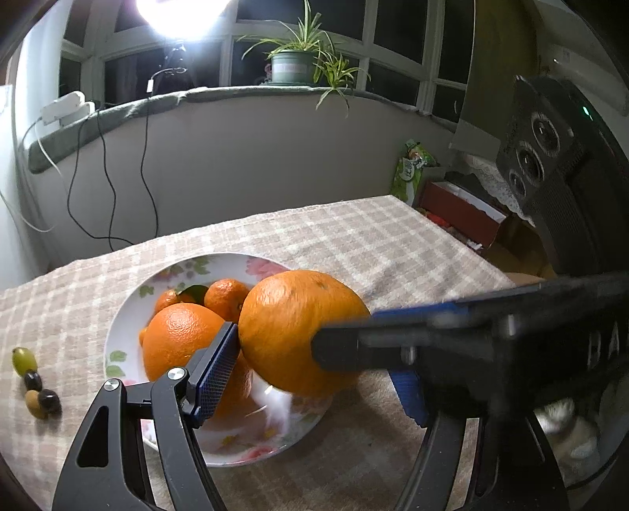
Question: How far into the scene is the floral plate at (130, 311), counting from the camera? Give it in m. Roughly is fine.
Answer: about 0.16 meters

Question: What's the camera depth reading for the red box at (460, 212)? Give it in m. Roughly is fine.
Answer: about 0.70 meters

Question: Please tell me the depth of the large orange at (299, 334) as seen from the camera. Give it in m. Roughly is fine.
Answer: about 0.09 meters

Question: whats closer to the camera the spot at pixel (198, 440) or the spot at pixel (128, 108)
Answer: the spot at pixel (198, 440)

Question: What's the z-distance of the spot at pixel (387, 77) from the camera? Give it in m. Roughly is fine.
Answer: about 1.31 meters

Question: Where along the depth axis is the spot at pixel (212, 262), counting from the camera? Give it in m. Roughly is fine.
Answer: about 0.21 meters

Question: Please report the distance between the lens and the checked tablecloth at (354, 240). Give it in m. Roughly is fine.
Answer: about 0.32 meters

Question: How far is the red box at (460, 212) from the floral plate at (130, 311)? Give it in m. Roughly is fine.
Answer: about 0.88 meters

